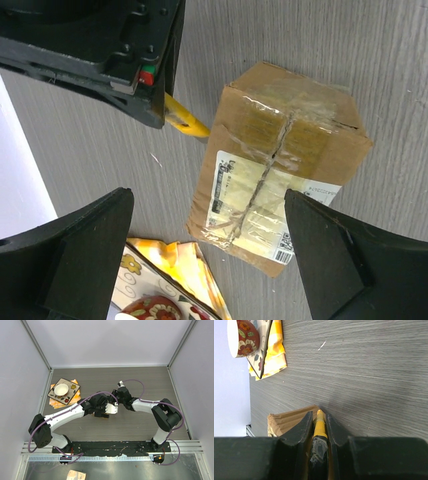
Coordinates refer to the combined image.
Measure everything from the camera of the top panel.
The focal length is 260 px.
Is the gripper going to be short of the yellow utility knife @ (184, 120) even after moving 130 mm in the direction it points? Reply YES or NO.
NO
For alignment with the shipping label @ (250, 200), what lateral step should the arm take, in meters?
Something like 0.026 m to the right.
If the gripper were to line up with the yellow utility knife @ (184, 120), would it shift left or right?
Left for the yellow utility knife @ (184, 120).
